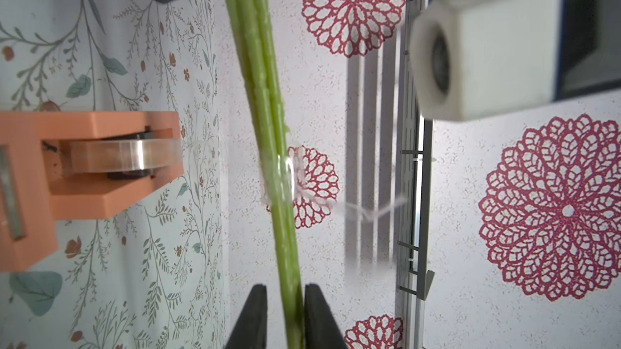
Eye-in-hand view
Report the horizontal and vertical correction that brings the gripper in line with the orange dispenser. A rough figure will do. The offset is 3 inches left and 2 inches up.
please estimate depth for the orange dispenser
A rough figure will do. Roughly 3 inches.
